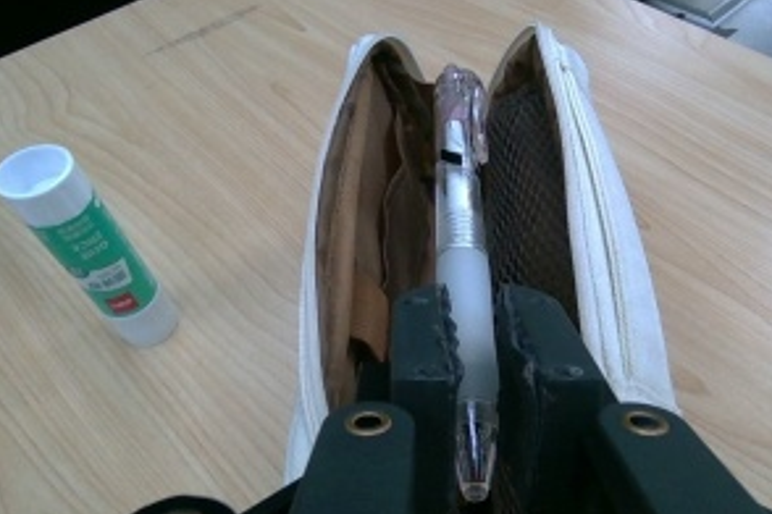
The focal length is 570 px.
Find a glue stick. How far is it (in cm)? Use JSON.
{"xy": [40, 182], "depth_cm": 18.3}
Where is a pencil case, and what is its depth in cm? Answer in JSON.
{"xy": [389, 253], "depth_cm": 18.3}
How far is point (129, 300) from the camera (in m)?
0.230
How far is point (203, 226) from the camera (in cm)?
29.7
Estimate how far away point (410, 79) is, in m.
0.230
